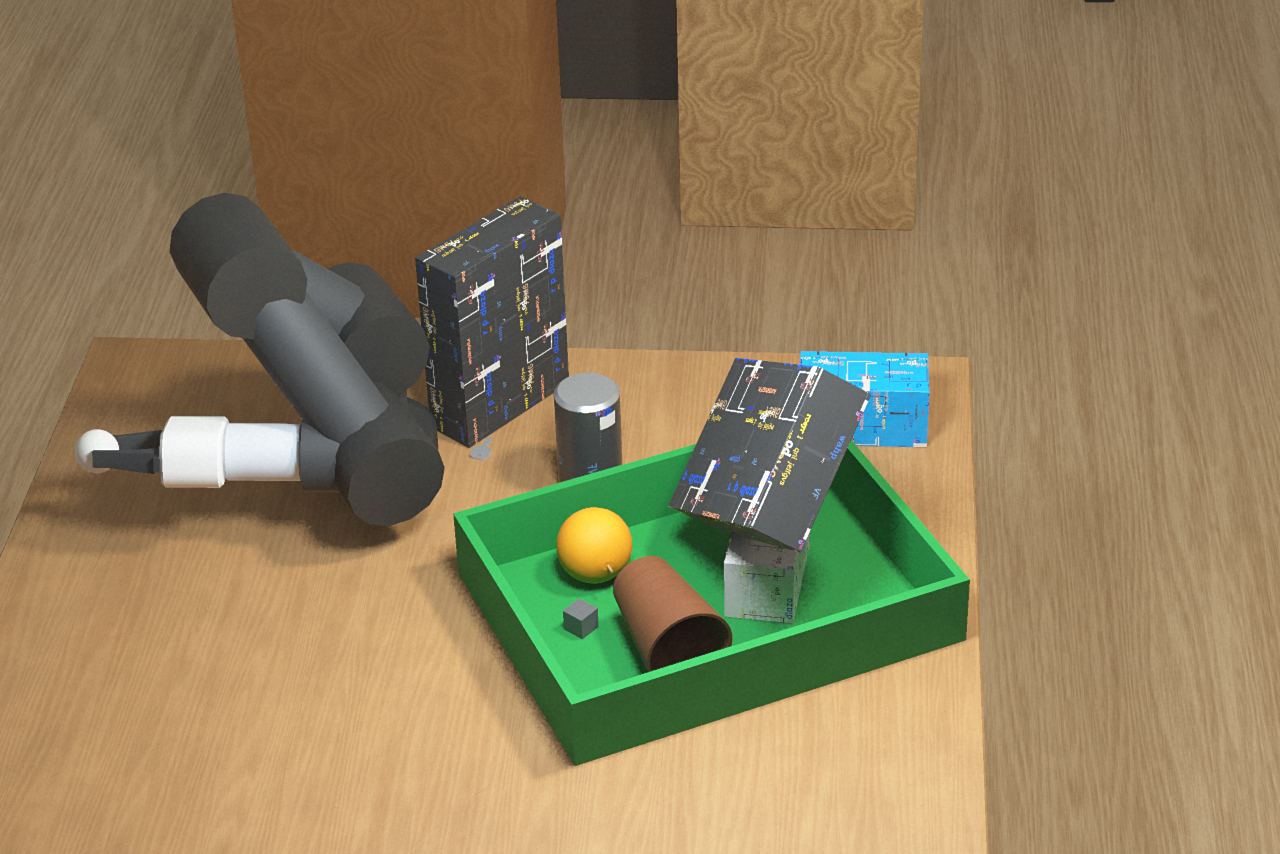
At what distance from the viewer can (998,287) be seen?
13.521 ft

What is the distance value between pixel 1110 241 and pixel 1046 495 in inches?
26.61

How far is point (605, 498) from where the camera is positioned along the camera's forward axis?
260.8cm

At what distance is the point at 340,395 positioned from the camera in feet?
8.364

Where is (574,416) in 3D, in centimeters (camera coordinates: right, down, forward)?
(-6.5, -1.0, 261.0)

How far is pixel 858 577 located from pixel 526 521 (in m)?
0.328

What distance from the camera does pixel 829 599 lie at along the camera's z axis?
2.544 meters

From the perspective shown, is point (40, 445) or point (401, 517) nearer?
point (401, 517)

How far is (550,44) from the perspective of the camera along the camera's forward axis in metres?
4.060

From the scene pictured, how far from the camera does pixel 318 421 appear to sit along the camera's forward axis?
2.559m

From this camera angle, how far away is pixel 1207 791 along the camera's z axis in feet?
10.576

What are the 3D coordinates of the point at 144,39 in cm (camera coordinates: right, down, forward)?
(-90.9, -71.1, 485.0)

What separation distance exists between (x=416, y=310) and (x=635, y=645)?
1.667 meters

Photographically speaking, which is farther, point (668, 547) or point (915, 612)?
point (668, 547)

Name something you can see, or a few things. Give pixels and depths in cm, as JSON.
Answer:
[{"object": "box", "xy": [770, 451], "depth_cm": 240.9}, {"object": "key", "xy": [482, 451], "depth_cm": 274.9}]

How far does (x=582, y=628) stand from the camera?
98.39 inches

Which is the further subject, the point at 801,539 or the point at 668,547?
the point at 668,547

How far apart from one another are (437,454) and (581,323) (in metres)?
1.519
